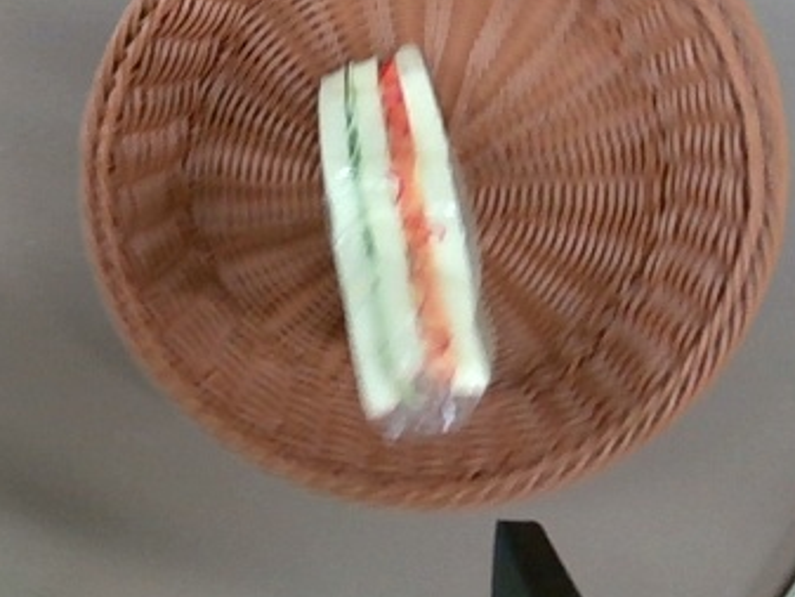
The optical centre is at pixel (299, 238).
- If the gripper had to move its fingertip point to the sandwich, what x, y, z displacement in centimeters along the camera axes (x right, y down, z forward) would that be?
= (5.3, -5.4, 19.1)
